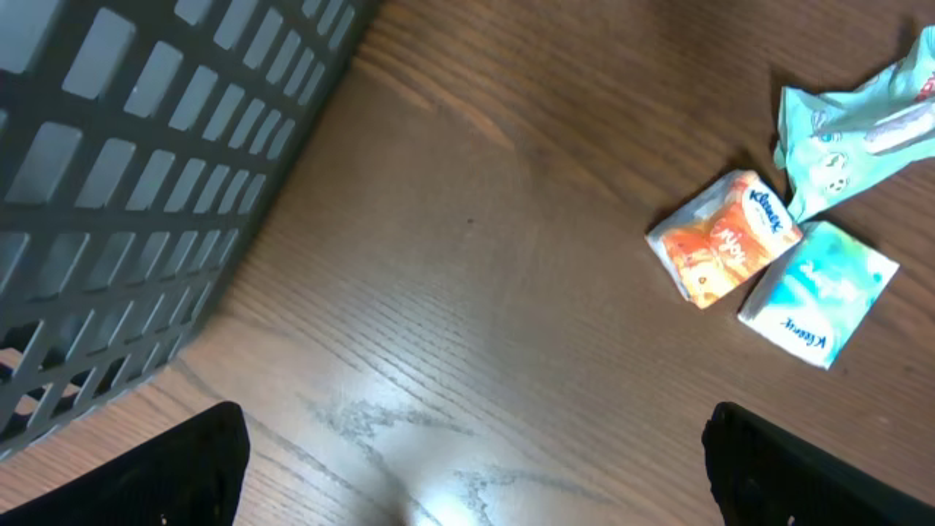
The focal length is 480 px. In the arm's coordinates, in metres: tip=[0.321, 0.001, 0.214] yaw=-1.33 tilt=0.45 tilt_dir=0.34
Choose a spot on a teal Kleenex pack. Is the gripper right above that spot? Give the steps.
Teal Kleenex pack: at (820, 287)
Going straight down, the gripper lands at: (484, 314)
Gap right in the image ≈ 0.195 m
Gap up in the image ≈ 0.022 m
Image right, in the arm's axes = (cos(yaw), sin(yaw)) = (cos(-1.33), sin(-1.33)) = (0.238, -0.971)
Image up, in the arm's axes = (-sin(yaw), cos(yaw)) = (0.971, 0.238)
Move = gap right × image right + gap up × image up = 0.195 × (0.238, -0.971) + 0.022 × (0.971, 0.238) = (0.068, -0.184) m
Target = tip + move = (0.321, 0.001) + (0.068, -0.184) = (0.389, -0.183) m
Distance to move = √(0.068² + (-0.184)²) = 0.196 m
Lined up (within 0.02 m)? 0.196 ≥ 0.02, so no
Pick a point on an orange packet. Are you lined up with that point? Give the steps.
Orange packet: at (732, 231)
Going straight down, the gripper lands at: (484, 314)
Gap right in the image ≈ 0.143 m
Gap up in the image ≈ 0.053 m
Image right, in the arm's axes = (cos(yaw), sin(yaw)) = (cos(-1.33), sin(-1.33)) = (0.238, -0.971)
Image up, in the arm's axes = (-sin(yaw), cos(yaw)) = (0.971, 0.238)
Move = gap right × image right + gap up × image up = 0.143 × (0.238, -0.971) + 0.053 × (0.971, 0.238) = (0.085, -0.126) m
Target = tip + move = (0.321, 0.001) + (0.085, -0.126) = (0.406, -0.125) m
Distance to move = √(0.085² + (-0.126)²) = 0.152 m
Lined up (within 0.02 m)? 0.152 ≥ 0.02, so no
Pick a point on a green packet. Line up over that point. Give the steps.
Green packet: at (855, 133)
Going straight down, the gripper lands at: (484, 314)
Gap right in the image ≈ 0.207 m
Gap up in the image ≈ 0.109 m
Image right, in the arm's axes = (cos(yaw), sin(yaw)) = (cos(-1.33), sin(-1.33)) = (0.238, -0.971)
Image up, in the arm's axes = (-sin(yaw), cos(yaw)) = (0.971, 0.238)
Move = gap right × image right + gap up × image up = 0.207 × (0.238, -0.971) + 0.109 × (0.971, 0.238) = (0.155, -0.175) m
Target = tip + move = (0.321, 0.001) + (0.155, -0.175) = (0.476, -0.174) m
Distance to move = √(0.155² + (-0.175)²) = 0.234 m
Already lined up (within 0.02 m)? 0.234 ≥ 0.02, so no
